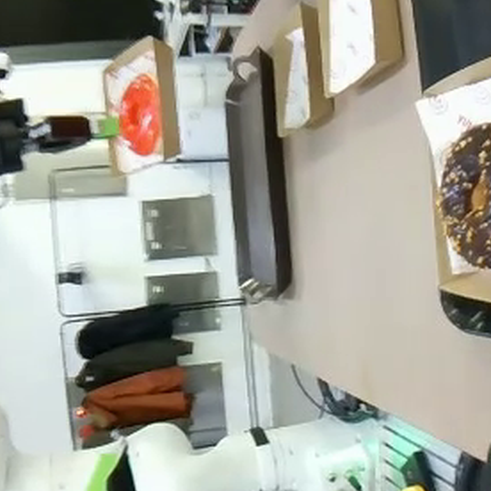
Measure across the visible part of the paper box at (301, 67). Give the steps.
True size ≈ 14.7 cm
Edges: (297, 8), (305, 127)
Size in pixels = √((305 − 297)² + (127 − 8)²) = 119 px
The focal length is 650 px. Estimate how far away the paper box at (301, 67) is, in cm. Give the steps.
Distance = focal length × true size / size in pixels = 650 × 14.7 / 119 = 80.3 cm
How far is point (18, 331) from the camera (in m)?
4.002
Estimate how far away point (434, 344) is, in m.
0.549
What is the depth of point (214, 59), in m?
4.264
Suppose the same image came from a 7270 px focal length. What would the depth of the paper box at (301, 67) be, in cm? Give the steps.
Distance = focal length × true size / size in pixels = 7270 × 14.7 / 119 = 898.1 cm
